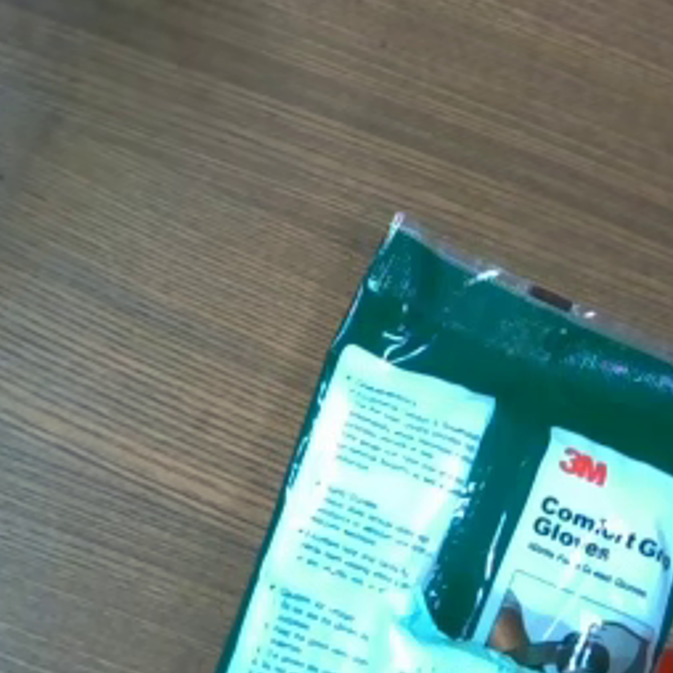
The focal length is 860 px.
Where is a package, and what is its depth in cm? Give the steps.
Location: (507, 470)
Endpoints: (280, 506), (660, 640)
Size in the image = sqrt((660 - 280)**2 + (640 - 506)**2) = 403 px
True size ~ 12.6 cm
Distance from the camera = focal length * true size / size in the image = 860 * 12.6 / 403 = 26.9 cm
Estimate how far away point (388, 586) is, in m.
0.258
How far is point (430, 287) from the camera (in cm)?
28.1
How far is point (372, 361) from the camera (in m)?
0.274
